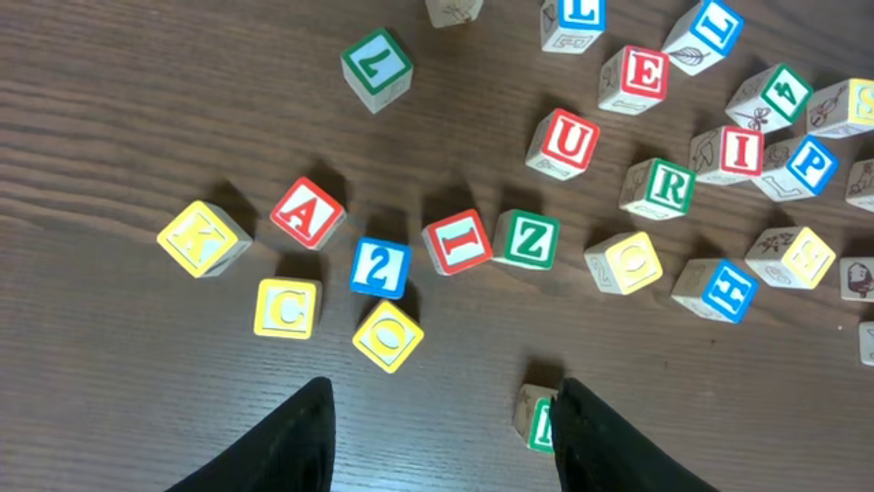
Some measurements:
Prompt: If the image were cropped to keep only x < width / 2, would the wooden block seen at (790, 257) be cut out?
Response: Yes.

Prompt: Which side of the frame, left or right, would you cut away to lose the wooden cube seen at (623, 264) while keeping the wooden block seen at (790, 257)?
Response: Left.

